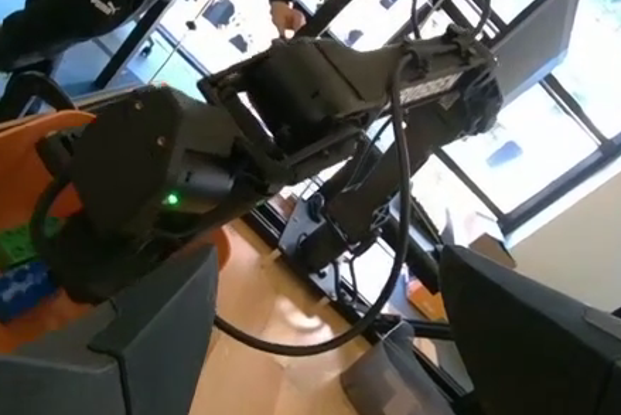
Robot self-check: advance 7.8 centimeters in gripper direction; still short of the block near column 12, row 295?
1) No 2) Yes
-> 2) Yes
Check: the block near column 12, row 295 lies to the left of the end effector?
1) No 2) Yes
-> 2) Yes
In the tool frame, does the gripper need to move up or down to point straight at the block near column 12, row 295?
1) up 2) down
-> 2) down
